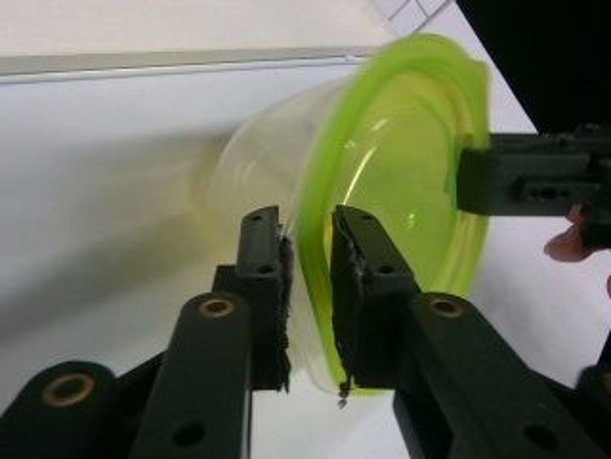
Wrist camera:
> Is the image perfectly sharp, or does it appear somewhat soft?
The image appears somewhat soft.
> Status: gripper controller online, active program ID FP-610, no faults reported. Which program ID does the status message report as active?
The active program ID is FP-610.
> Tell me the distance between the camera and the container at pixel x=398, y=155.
14.2 cm
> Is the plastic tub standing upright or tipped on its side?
The tub is tipped on its side.
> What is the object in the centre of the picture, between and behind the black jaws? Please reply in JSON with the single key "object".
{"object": "plastic tub with a lid"}
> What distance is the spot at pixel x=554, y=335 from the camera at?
30.3 cm
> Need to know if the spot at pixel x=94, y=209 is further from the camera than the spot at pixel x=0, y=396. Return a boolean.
True
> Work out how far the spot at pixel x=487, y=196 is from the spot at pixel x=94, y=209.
13.9 cm
